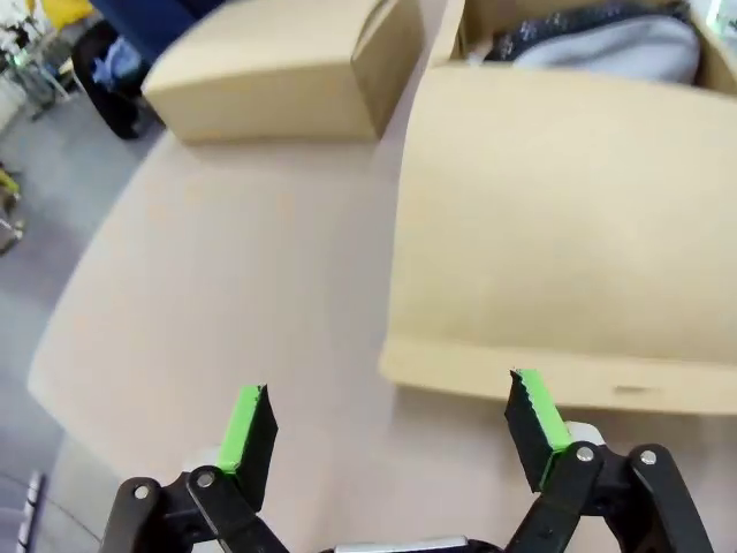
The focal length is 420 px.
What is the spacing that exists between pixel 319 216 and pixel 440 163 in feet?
0.441

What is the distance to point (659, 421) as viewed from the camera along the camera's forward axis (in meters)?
0.185

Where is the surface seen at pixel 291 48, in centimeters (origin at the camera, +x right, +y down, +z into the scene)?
(-6.0, -18.3, 28.9)

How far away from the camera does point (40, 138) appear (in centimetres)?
237.4

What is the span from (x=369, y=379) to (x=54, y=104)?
12.537ft

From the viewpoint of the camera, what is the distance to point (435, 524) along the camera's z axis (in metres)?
0.194

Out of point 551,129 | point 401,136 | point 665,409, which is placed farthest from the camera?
point 401,136

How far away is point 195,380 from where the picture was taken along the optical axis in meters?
0.272

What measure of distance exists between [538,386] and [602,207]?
98 mm

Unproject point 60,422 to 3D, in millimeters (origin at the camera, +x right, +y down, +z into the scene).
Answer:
(-276, 125, 286)

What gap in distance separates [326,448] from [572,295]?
0.519ft

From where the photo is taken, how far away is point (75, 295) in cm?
35.4

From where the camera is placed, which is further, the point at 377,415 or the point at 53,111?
the point at 53,111

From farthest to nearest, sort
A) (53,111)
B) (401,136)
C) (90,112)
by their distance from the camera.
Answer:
(53,111), (90,112), (401,136)

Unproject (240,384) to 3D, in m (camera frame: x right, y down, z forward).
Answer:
(-0.085, 0.067, 0.262)

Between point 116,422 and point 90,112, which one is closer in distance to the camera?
point 116,422

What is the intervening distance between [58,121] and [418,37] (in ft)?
10.852

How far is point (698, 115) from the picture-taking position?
0.571 feet

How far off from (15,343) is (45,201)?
905 mm

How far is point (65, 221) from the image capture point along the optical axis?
165.5 cm

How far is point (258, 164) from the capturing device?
1.191 ft

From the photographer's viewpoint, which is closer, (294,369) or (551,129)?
(551,129)

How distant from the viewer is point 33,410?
1186mm
